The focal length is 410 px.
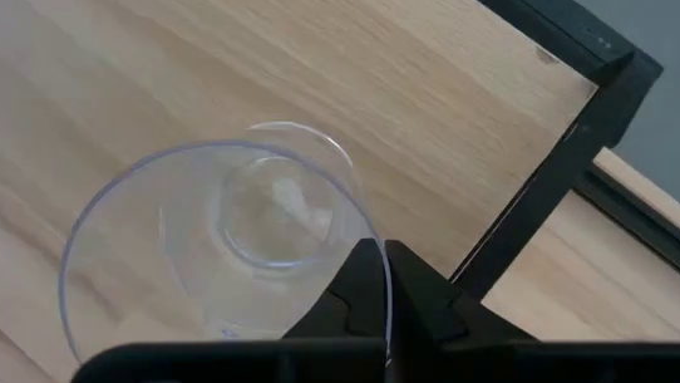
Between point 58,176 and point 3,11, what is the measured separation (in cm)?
8.5

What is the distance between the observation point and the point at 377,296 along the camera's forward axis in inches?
2.85

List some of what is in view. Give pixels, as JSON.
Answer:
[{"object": "small clear glass cup", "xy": [222, 246]}]

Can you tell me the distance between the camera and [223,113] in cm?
18.0

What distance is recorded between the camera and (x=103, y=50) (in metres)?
0.188

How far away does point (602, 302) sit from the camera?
0.295m

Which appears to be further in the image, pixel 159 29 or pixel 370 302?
pixel 159 29

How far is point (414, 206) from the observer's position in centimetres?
17.0

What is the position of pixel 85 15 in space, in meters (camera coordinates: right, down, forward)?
(-0.118, -0.082, 0.190)

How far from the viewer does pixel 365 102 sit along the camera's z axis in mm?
174

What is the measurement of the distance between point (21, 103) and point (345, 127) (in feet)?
0.500

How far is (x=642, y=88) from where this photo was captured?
5.18 inches

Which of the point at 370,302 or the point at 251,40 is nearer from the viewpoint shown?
the point at 370,302

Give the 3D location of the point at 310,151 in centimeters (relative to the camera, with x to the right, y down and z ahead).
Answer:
(-1.2, -1.7, 17.5)

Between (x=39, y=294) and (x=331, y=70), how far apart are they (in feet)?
1.099

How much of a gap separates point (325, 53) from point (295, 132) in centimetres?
3.7

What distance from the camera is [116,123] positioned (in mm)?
186

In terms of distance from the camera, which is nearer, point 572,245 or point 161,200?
point 161,200
